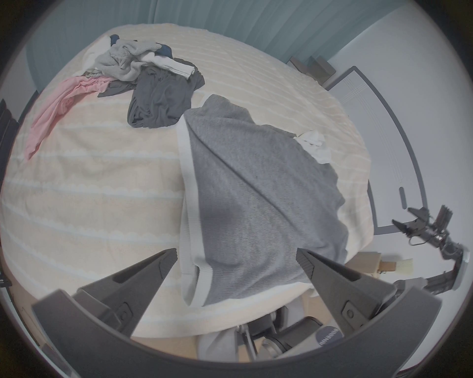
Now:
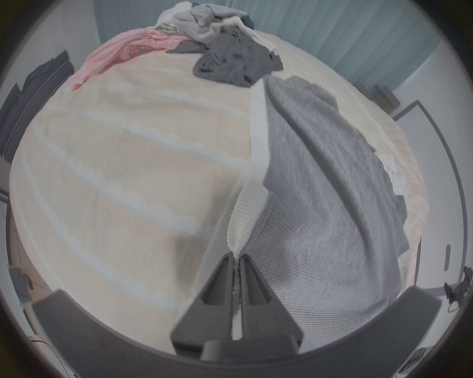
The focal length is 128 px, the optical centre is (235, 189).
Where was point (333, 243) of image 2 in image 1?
[253, 221]
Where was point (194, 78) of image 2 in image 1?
[131, 130]
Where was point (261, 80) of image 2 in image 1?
[183, 116]
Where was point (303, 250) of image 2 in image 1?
[231, 231]
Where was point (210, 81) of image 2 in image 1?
[144, 130]
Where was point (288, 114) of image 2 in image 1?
[206, 143]
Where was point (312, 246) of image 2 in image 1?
[237, 228]
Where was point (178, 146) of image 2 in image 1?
[142, 196]
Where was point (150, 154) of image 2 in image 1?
[128, 207]
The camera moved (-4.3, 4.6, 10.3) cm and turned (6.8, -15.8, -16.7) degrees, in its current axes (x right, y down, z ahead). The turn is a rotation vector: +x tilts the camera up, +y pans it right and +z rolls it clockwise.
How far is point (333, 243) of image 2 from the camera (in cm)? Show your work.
In image 1: (253, 221)
Lens distortion: too large to triangulate
Depth ~ 12.6 cm
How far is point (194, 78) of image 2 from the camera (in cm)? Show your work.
In image 1: (131, 130)
Lens distortion: too large to triangulate
Depth ~ 17.4 cm
